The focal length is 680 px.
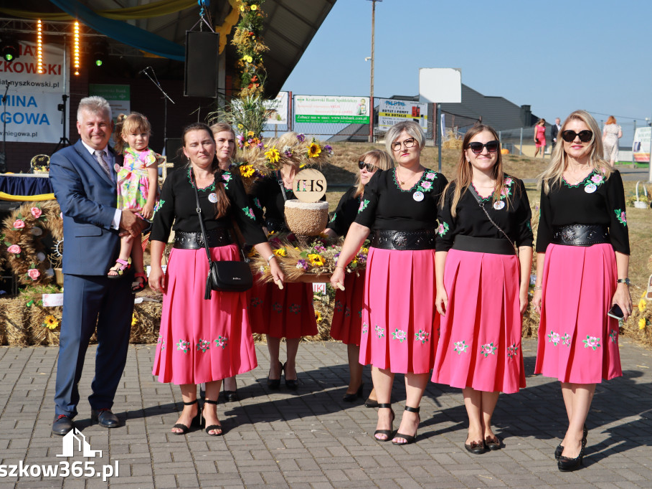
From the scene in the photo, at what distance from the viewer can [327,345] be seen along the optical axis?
23.7 feet

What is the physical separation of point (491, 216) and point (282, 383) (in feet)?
8.36

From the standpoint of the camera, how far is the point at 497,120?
59664 millimetres

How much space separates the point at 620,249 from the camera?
12.4 feet

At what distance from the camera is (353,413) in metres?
4.91

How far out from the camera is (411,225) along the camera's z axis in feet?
13.9

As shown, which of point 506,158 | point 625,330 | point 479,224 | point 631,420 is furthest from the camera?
point 506,158

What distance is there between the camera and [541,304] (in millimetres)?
4042

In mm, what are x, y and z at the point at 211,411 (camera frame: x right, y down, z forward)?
(-727, 1064, 4358)

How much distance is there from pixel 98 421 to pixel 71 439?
48 centimetres

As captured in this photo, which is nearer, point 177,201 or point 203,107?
point 177,201

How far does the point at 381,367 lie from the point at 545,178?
5.00 ft

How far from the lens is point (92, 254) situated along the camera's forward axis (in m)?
4.27

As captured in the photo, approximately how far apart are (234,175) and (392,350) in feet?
5.07

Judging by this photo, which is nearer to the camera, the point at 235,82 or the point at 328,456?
the point at 328,456

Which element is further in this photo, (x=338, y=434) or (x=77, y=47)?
(x=77, y=47)

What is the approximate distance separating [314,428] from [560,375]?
1627 millimetres

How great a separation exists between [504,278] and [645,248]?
848 centimetres

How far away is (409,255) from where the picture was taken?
4.22m

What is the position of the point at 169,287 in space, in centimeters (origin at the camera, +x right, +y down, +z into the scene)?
(-97, 27, 425)

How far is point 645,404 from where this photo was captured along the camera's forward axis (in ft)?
17.1

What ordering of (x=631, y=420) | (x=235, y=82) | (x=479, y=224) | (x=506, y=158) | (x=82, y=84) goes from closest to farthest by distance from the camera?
(x=479, y=224)
(x=631, y=420)
(x=235, y=82)
(x=82, y=84)
(x=506, y=158)

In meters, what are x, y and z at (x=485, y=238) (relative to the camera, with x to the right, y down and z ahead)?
(0.93, -0.04, 3.99)
